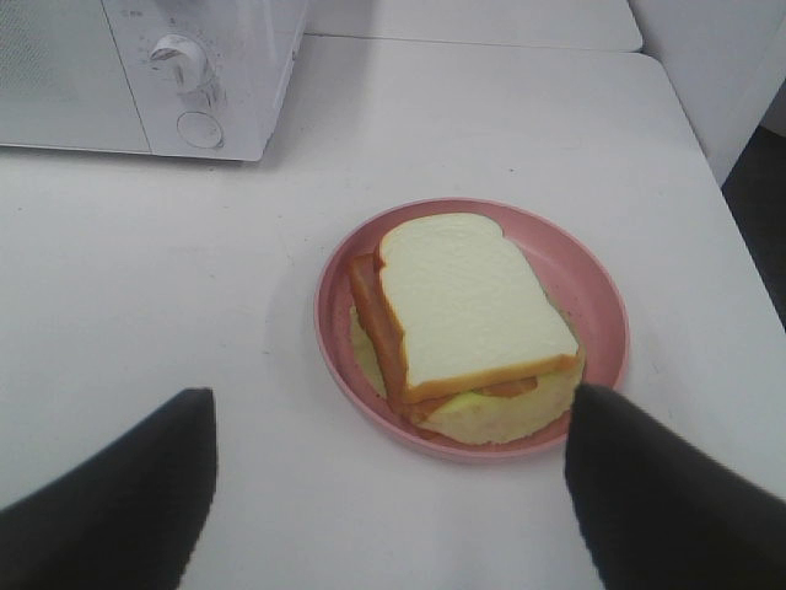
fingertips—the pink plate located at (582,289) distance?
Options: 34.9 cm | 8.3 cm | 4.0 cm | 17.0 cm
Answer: 34.9 cm
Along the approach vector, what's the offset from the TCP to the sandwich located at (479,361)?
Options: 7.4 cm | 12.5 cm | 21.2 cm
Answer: 21.2 cm
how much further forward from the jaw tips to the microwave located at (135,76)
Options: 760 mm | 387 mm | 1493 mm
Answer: 387 mm
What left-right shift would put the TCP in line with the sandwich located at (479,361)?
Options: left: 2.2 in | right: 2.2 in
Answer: right: 2.2 in
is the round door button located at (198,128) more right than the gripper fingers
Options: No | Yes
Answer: No
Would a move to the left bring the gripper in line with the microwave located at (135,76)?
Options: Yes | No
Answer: Yes
